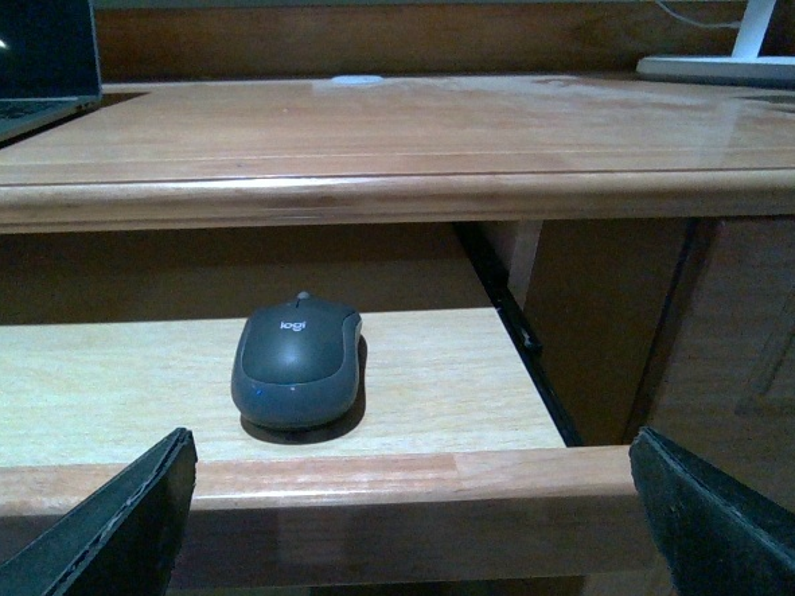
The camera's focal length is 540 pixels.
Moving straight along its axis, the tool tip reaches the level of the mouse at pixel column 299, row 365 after 0.112 m.
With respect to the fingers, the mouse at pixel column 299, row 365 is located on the left.
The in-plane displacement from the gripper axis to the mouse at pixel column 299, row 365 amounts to 0.036 m to the left and 0.057 m down.
